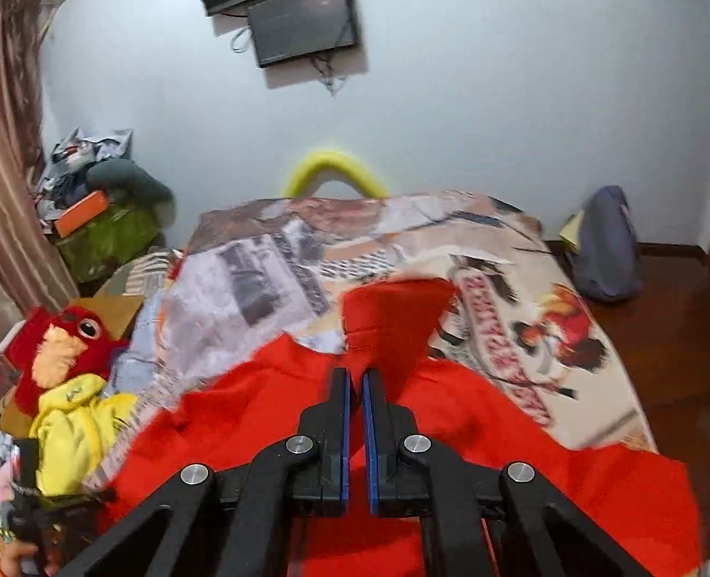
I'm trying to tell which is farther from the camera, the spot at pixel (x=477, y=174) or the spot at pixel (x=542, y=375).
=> spot at pixel (x=477, y=174)
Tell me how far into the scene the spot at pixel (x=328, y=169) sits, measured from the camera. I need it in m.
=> 1.333
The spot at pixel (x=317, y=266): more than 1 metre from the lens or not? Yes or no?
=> no
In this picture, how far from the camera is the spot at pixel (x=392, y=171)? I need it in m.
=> 1.320
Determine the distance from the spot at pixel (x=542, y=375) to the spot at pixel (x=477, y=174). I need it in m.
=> 1.089
